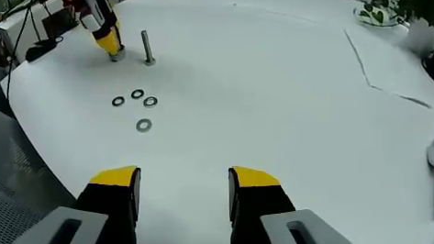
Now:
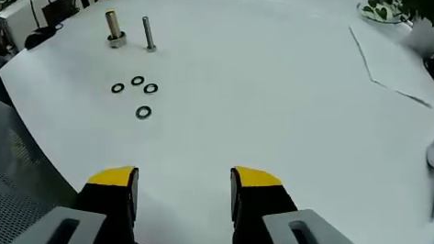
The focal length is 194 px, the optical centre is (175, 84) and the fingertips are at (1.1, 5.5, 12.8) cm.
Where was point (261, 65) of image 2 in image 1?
[258, 75]
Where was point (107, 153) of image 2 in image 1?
[109, 161]
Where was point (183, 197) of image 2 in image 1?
[184, 204]
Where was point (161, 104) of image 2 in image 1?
[161, 116]
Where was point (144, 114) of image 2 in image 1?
[144, 127]
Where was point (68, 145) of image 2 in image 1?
[70, 157]
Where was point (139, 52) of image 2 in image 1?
[139, 66]
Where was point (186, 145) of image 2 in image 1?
[186, 155]
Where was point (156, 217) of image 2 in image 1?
[158, 224]
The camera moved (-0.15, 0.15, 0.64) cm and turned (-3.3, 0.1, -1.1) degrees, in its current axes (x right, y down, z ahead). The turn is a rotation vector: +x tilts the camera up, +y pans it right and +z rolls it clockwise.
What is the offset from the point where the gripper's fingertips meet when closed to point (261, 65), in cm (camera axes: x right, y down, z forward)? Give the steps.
Match in image 1: (258, 75)
Lens distortion: small
Corrected for the turn = (258, 75) rotated by (3.3, -0.1, 1.1) degrees = (258, 65)
Shift in x = 258 − 261 = -3 px, too small to triangulate
Depth ≈ 26.1 cm
Right of the camera ≈ 12.5 cm
Down from the camera ≈ -2.7 cm
From the fingertips = (right, down, depth) − fingertips = (12.5, -2.7, 26.1) − (1.1, 5.5, 12.8) = (11.4, -8.2, 13.3) cm
Between the fingers? no
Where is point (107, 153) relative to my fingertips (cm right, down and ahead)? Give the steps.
Match in image 1: (109, 161)
Lens distortion: too large to triangulate
Depth ≈ 18.8 cm
Right of the camera ≈ -7.2 cm
Down from the camera ≈ 7.4 cm
From the fingertips = (right, down, depth) − fingertips = (-7.2, 7.4, 18.8) − (1.1, 5.5, 12.8) = (-8.3, 1.9, 6.0) cm
Between the fingers? no
